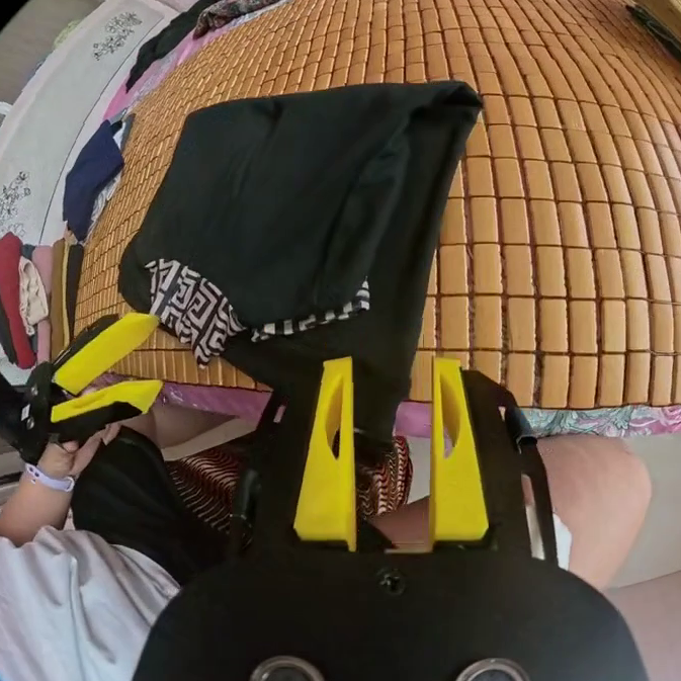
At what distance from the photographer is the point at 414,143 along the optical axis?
0.645 feet

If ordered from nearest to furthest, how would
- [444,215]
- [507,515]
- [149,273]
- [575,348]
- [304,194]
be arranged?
[507,515] < [575,348] < [444,215] < [304,194] < [149,273]

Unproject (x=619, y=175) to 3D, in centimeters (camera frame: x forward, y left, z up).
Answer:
(12.6, -20.6, 13.7)

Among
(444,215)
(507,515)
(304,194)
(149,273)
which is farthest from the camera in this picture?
(149,273)

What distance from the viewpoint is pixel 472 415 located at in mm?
79

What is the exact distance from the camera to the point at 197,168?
0.31m

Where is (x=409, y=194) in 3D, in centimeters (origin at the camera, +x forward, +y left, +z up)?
(19.6, -4.8, 11.1)

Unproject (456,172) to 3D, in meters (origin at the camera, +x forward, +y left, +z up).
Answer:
(0.185, -0.083, 0.131)

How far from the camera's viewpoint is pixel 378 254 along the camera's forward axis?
0.671ft

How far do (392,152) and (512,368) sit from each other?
0.19 metres

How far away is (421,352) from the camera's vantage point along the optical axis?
0.627 feet

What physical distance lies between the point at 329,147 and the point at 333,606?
0.965 feet

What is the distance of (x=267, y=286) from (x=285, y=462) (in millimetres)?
188

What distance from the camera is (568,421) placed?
158 millimetres

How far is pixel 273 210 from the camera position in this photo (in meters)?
0.25

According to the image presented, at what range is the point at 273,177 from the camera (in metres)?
0.25

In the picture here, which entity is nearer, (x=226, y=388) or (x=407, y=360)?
(x=407, y=360)

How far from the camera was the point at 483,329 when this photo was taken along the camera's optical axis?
17.3 centimetres

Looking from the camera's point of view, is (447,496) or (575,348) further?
(575,348)

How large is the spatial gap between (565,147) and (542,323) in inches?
5.93

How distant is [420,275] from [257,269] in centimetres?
14.3

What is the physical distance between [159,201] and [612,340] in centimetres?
53.7

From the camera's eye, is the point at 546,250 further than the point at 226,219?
No
